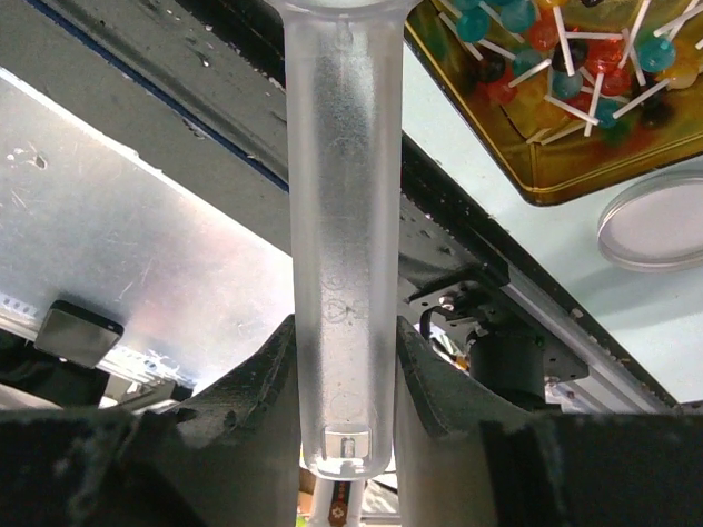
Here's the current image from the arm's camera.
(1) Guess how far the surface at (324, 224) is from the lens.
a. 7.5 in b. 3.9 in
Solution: b
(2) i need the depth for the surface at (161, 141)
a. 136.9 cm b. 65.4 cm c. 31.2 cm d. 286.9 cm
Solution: c
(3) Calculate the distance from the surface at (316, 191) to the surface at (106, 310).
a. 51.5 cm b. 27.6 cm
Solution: a
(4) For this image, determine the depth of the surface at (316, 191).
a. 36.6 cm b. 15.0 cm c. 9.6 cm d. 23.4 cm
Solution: c
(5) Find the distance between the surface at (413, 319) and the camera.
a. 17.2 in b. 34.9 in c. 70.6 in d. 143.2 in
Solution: a
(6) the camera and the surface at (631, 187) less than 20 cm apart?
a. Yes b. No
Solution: b
